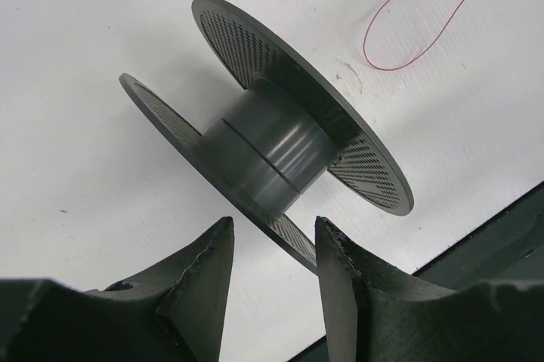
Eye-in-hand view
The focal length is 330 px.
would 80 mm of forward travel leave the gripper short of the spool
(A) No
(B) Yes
A
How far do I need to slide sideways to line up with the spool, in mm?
right 7 mm
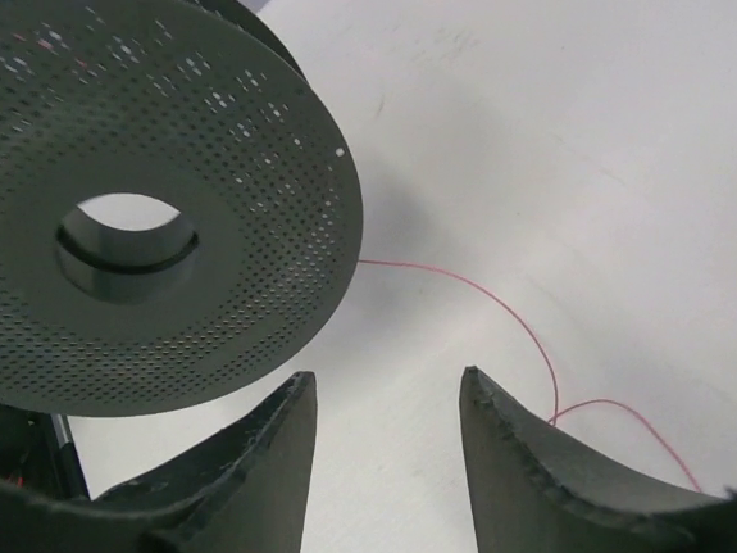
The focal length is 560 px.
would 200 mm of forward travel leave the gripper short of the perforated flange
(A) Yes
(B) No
B
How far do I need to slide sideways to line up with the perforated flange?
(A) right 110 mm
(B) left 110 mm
B
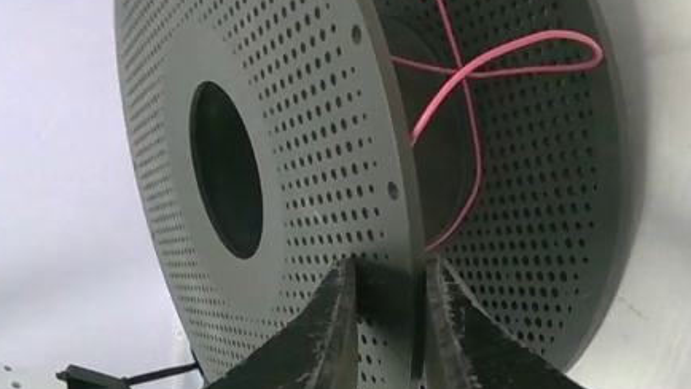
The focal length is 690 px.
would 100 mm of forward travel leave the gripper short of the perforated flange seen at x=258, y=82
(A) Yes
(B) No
B
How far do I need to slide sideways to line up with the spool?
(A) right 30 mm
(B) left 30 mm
B
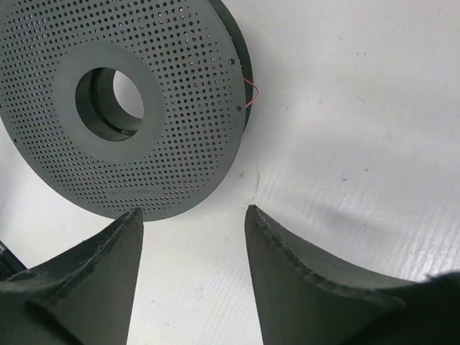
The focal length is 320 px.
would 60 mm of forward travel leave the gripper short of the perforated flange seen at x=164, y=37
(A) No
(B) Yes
B
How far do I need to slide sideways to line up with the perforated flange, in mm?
left 19 mm
